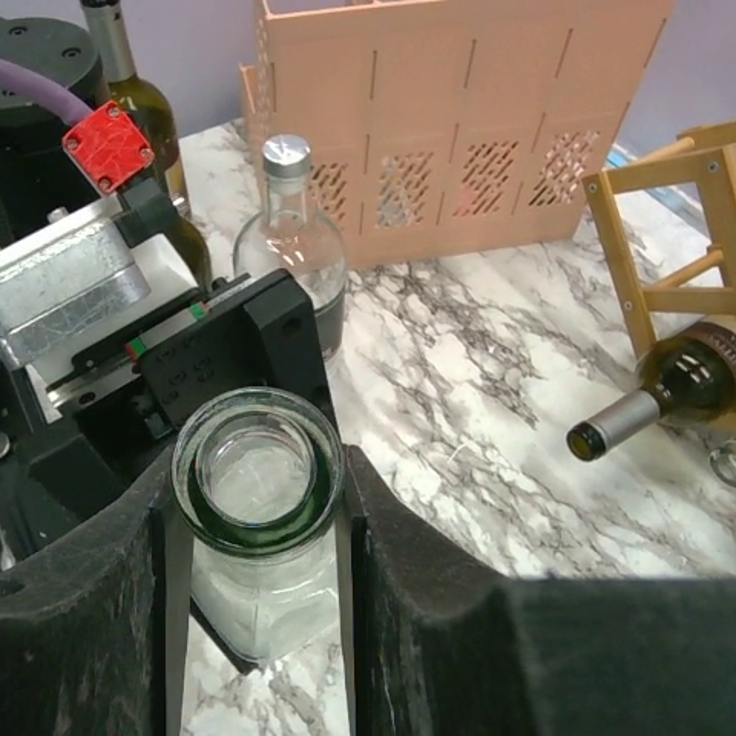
To shove the wine rack at pixel (703, 160) toward the middle of the image, which side of it do you press on, right or left?
Answer: right
Rotating the image by a half turn, which half holds the wine rack at pixel (703, 160), left or right?
Answer: left
